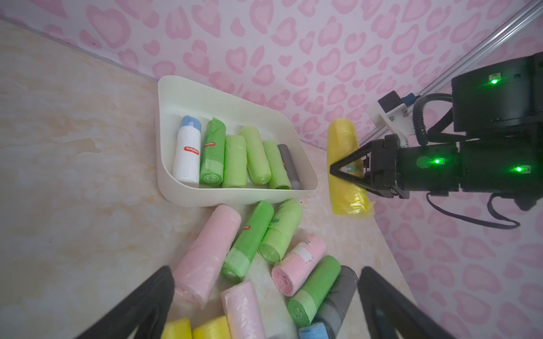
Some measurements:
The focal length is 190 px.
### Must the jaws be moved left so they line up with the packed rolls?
Yes

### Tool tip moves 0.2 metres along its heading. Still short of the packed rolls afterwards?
Yes

